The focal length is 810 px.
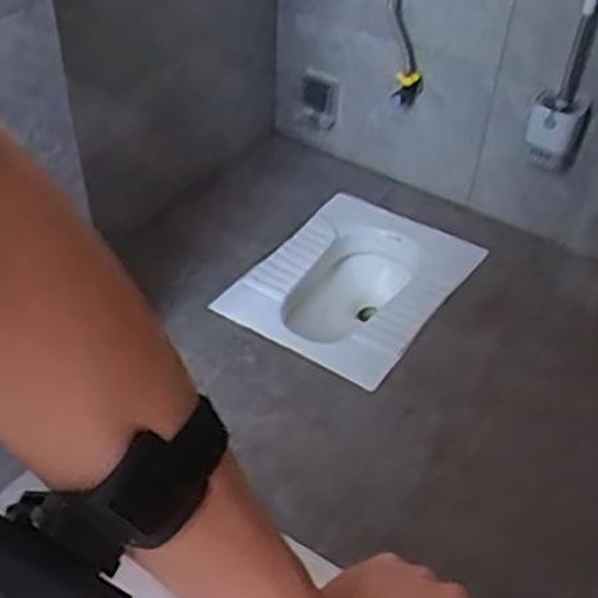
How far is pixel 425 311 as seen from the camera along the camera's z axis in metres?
1.677

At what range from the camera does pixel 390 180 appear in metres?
1.740

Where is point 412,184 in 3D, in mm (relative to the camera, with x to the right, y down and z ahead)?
(235, -237, 1718)

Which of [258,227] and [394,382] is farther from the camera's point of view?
[258,227]

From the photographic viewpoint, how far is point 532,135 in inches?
59.61

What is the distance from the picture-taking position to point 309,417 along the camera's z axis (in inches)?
59.66

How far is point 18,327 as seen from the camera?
0.250 meters

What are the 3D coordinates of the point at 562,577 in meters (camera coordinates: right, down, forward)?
(0.471, 0.497, 1.448)

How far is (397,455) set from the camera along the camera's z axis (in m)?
1.498

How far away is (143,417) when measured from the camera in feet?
0.912

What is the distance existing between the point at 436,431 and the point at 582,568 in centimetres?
34.7

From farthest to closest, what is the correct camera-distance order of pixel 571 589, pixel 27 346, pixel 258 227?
pixel 258 227 → pixel 571 589 → pixel 27 346

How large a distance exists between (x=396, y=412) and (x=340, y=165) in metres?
0.557

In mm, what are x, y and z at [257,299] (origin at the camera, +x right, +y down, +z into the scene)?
(-83, 0, 1610)

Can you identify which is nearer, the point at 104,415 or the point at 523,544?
the point at 104,415

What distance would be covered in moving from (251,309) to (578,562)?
749 millimetres

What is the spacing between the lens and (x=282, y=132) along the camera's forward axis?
1.760m

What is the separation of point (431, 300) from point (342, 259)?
21.3 centimetres

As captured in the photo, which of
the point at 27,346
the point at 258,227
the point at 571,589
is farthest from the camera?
the point at 258,227

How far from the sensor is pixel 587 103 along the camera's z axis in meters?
1.425

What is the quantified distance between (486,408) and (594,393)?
7.31 inches

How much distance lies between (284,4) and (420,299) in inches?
24.84

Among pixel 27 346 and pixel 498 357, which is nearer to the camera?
pixel 27 346
